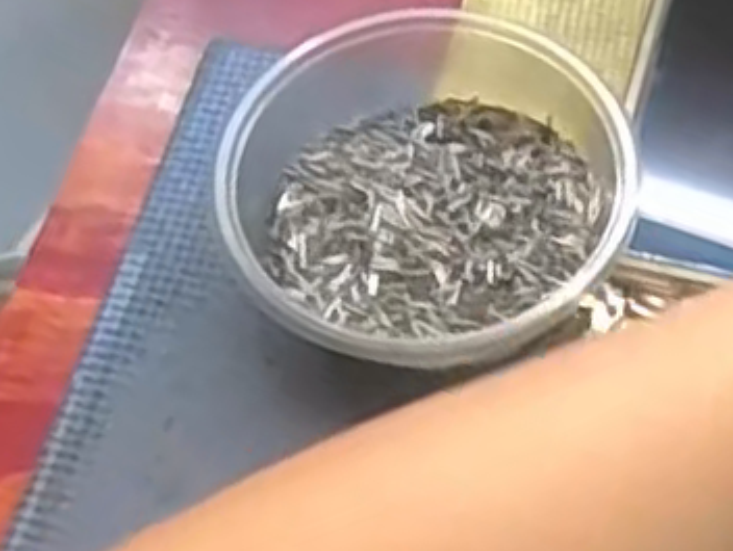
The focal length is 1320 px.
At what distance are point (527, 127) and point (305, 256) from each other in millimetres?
80

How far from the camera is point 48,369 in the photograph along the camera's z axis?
41.4 centimetres

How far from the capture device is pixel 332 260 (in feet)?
1.243

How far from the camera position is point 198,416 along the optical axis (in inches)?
15.56

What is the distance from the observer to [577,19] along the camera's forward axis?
0.450 metres

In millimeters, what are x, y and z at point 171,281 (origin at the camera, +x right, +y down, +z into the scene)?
(-59, 2, 412)

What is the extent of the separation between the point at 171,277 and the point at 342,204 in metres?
0.060

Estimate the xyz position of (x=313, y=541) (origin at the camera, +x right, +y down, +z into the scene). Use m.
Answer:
(-0.009, 0.045, 0.226)

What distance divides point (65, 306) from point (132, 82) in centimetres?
8.9

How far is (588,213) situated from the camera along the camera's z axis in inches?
14.63

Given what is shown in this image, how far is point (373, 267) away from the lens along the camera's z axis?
14.82 inches

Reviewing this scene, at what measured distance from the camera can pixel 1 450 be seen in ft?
1.316

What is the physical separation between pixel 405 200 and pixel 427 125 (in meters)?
0.032

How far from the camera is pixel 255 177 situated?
15.18 inches

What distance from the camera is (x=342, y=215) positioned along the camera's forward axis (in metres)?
0.390

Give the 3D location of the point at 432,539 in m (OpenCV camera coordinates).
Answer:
(0.012, 0.047, 0.232)
